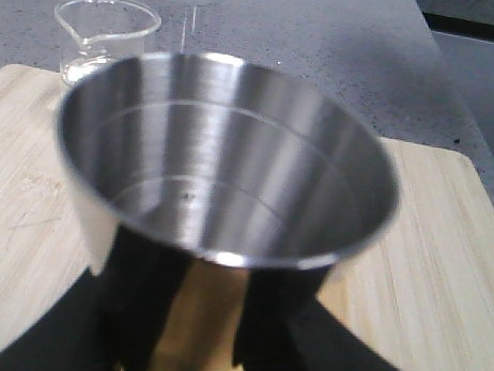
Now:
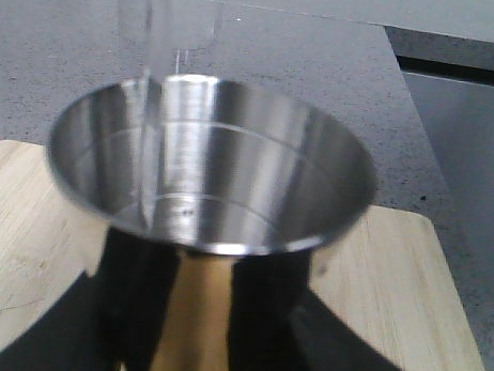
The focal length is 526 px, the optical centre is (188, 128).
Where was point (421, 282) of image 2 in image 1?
[464, 217]
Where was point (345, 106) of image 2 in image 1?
[370, 52]
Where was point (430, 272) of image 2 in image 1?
[473, 208]
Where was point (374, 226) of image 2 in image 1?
[410, 161]
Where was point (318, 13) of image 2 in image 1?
out of view
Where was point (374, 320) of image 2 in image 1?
[417, 252]
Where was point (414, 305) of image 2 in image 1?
[458, 239]
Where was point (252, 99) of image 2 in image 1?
moved
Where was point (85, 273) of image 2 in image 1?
on the gripper
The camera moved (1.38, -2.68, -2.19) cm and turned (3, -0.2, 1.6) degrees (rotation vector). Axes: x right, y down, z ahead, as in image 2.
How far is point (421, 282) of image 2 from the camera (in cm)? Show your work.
Same point in image 1: (464, 217)
Lens distortion: small
With the camera's turn undone = (464, 217) rotated by (-3, 0.2, -1.6) degrees = (472, 238)
Parallax in x = 472 - 421 = 51 px
Pixels from centre = 472 - 188 = 284 px
Depth = (focal length * move right - pixels from centre * move ahead) / parallax = (526 * 1.38 - 284 * (-2.19)) / 51 = (725.88 - (-621.96)) / 51 = 1347.84 / 51 = 26.4 cm
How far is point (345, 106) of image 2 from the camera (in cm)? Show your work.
Same point in image 1: (370, 52)
Lens distortion: small
With the camera's turn undone = (370, 52) rotated by (-3, 0.2, -1.6) degrees = (369, 75)
Parallax in y = 75 - 106 = -31 px
Pixels from centre = 75 - 128 = -53 px
Depth = (focal length * move down - pixels from centre * move ahead) / parallax = (526 * (-2.68) - (-53) * (-2.19)) / (-31) = (-1409.68 - 116.07) / (-31) = -1525.75 / (-31) = 49.2 cm
